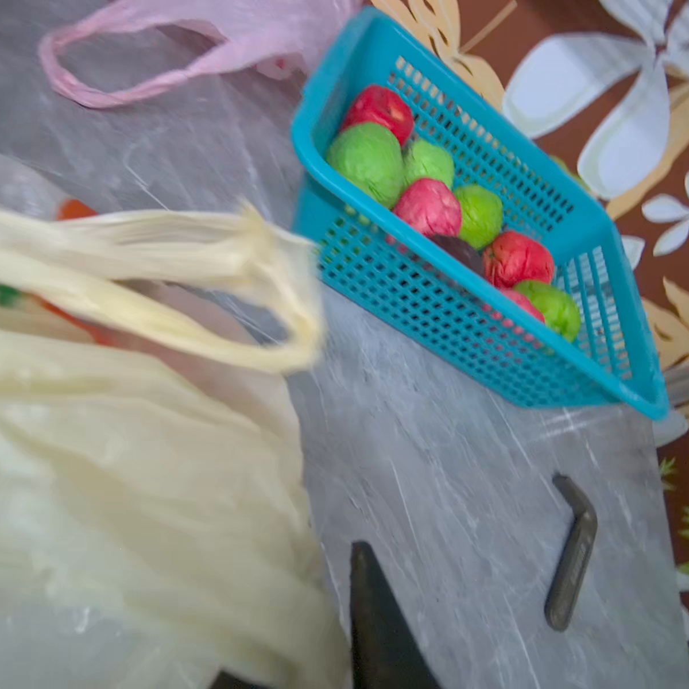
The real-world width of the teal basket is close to 33cm.
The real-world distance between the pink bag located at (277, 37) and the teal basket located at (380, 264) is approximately 18cm.
